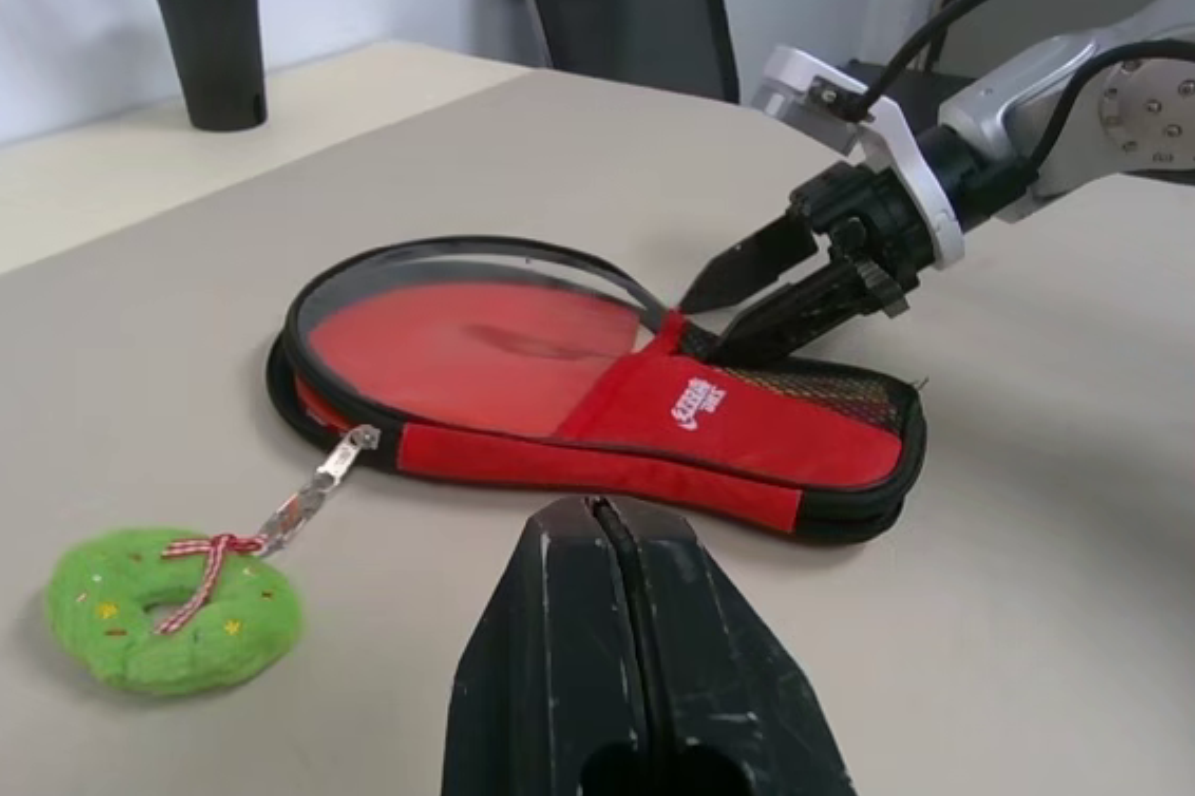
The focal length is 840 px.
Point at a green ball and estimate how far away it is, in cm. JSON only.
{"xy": [106, 588], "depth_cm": 25.2}
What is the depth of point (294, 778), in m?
0.217
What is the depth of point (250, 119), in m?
0.685
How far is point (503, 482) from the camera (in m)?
0.306
